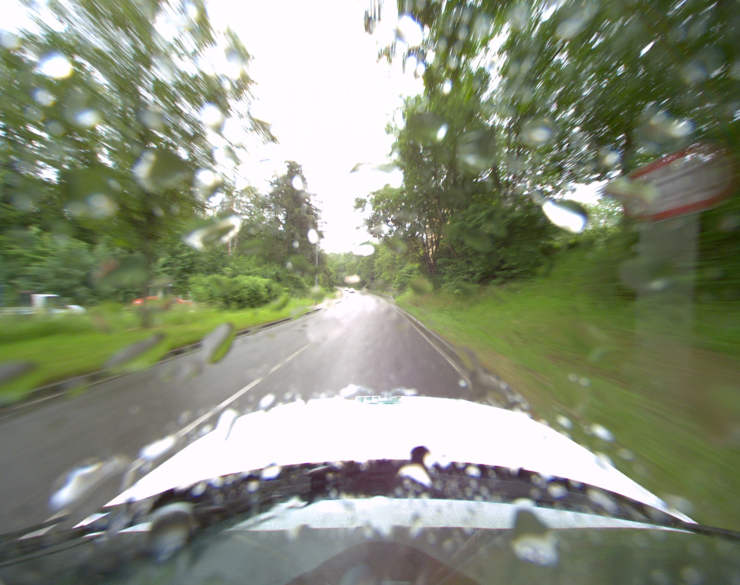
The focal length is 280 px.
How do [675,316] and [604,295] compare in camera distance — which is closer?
[675,316]

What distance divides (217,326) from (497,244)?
48.3 ft

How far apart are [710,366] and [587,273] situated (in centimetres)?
542

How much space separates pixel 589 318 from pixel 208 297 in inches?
789

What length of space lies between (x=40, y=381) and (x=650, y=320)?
11.7 metres

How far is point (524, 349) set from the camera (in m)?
6.56

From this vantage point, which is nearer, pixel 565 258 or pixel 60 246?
pixel 565 258

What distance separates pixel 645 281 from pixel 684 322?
1635 millimetres

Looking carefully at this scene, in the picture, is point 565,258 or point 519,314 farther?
point 565,258

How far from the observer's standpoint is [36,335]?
743cm

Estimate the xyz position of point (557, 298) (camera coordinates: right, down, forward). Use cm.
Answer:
(678, 29, 1027)

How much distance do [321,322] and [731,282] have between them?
43.1 ft

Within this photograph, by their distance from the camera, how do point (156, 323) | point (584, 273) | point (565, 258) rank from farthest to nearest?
1. point (565, 258)
2. point (156, 323)
3. point (584, 273)

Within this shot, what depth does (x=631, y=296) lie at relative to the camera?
812cm

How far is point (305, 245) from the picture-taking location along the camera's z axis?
43124 millimetres

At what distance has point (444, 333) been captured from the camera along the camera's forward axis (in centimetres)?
898

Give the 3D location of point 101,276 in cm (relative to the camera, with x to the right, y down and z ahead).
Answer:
(-2527, -130, 2560)

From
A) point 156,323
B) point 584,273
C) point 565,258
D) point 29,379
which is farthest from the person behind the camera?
point 565,258

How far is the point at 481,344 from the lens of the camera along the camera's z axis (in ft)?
22.6

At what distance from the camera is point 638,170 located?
8.71 ft

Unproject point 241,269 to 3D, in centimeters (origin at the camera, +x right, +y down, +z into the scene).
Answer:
(-1635, -255, 3389)

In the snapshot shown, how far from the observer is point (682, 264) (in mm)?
6298

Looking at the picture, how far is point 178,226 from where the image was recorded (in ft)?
34.4
